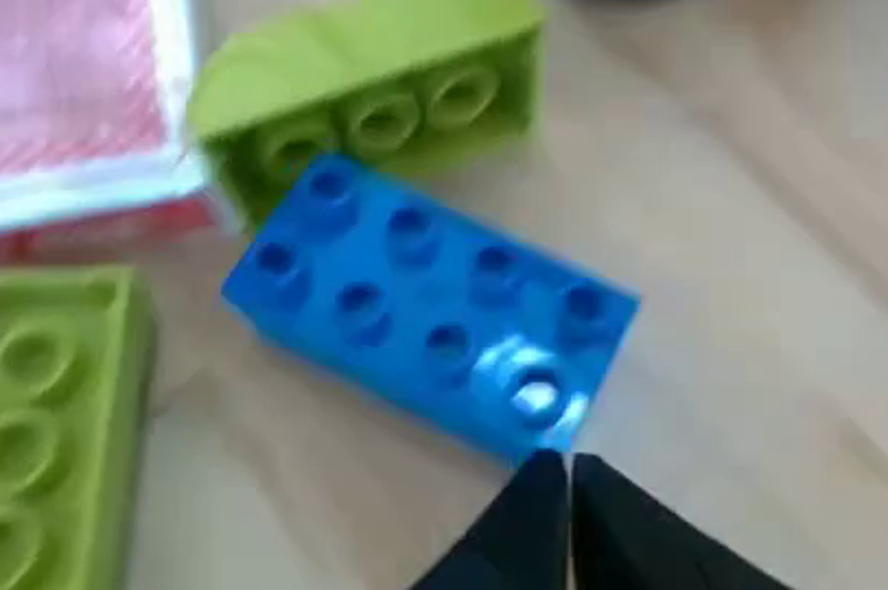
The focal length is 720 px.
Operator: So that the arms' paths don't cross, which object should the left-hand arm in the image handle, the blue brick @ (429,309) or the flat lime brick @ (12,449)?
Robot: The flat lime brick
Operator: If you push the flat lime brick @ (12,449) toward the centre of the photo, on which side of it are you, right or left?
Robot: Left
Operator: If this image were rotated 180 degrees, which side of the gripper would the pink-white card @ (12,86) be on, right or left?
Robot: Right
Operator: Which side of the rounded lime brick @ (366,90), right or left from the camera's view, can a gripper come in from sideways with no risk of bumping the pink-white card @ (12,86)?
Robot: Right
